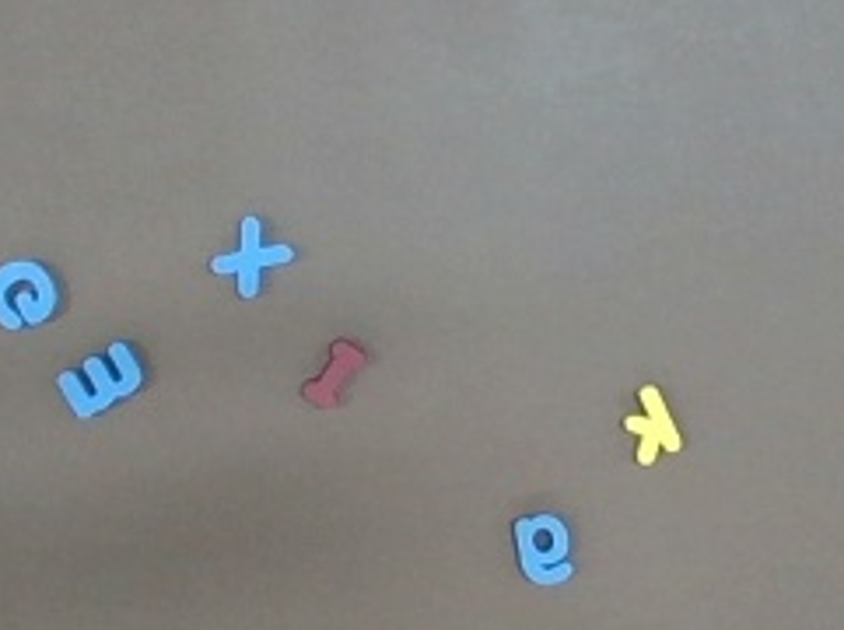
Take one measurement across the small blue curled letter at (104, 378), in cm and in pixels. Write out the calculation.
Actual span ≈ 4.0 cm
Opposite edges: (66, 401), (139, 359)
Span in pixels = √((139 - 66)² + (401 - 359)²) = 84 px
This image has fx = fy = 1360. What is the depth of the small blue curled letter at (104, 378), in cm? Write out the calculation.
Distance = focal length × actual span / span in pixels = 1360 × 4.0 / 84 = 64.8 cm
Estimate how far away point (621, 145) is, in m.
0.637
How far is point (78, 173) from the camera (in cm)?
63.6
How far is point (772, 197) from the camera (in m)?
0.638
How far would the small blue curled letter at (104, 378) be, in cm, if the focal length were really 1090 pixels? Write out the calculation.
Distance = focal length × actual span / span in pixels = 1090 × 4.0 / 84 = 51.9 cm
